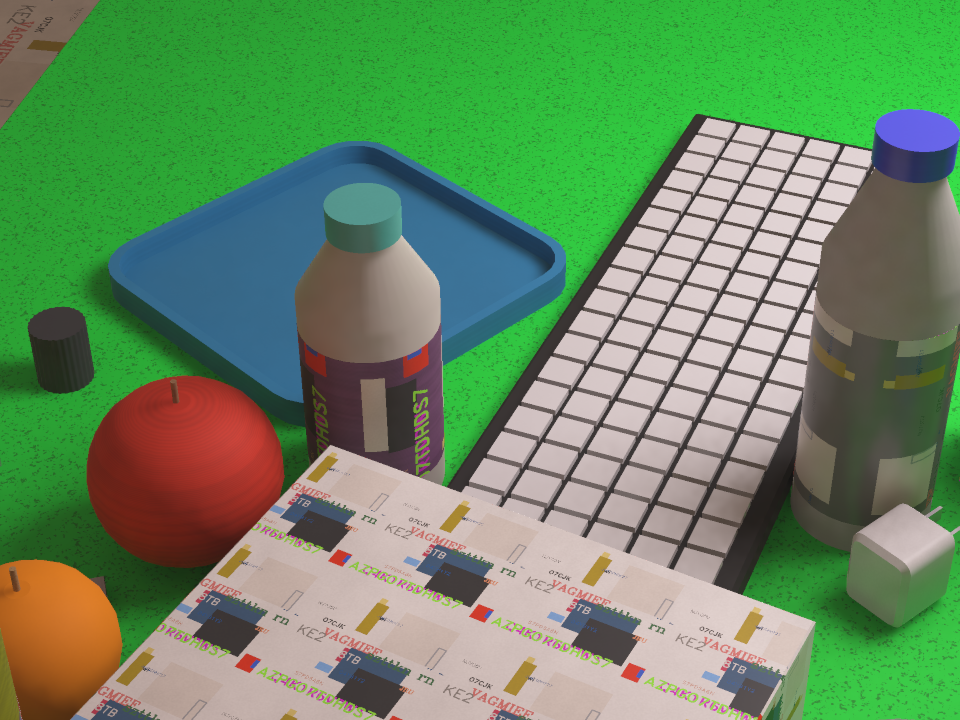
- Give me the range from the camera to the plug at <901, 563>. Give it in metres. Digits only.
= 0.708
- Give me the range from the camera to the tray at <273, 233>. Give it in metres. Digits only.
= 0.945
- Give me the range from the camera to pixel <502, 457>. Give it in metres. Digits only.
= 0.785
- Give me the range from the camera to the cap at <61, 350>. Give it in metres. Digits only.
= 0.834
